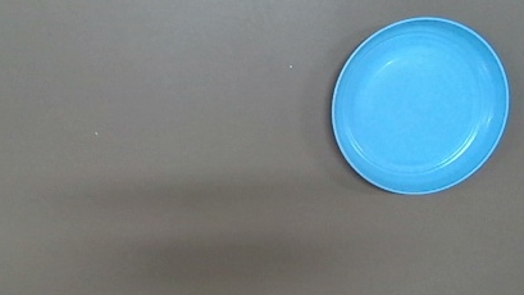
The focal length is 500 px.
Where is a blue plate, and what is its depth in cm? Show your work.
Location: (420, 94)
Edge pixels: (332, 105), (507, 105)
Span in the image = 507 − 332 = 175 px
True span ≈ 19.4 cm
Depth = focal length × true span ÷ span in the image = 500 × 19.4 ÷ 175 = 55.4 cm
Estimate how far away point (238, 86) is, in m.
0.571
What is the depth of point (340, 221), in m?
0.598
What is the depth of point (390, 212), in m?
0.595
